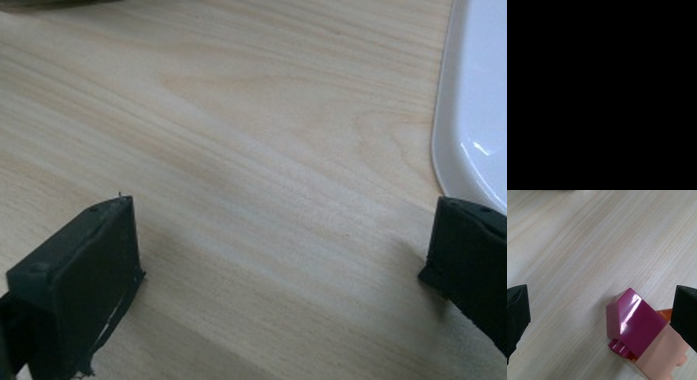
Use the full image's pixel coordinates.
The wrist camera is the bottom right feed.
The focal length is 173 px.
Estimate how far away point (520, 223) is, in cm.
14.5
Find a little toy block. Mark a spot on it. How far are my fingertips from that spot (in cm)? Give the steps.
Where the fingertips would meet: pixel (599, 296), depth ≈ 11.4 cm
Little toy block: pixel (643, 336), depth ≈ 10.2 cm
Ahead = object depth - fingertip depth = 10.2 - 11.4 = -1.2 cm
Right of the fingertips ≈ 2.5 cm
Down from the fingertips ≈ 2.3 cm
Distance = sqrt(ahead^2 + right^2 + down^2) = sqrt((-1.2)^2 + 2.5^2 + 2.3^2) = 3.6 cm
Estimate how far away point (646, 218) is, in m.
0.158
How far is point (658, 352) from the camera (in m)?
0.101
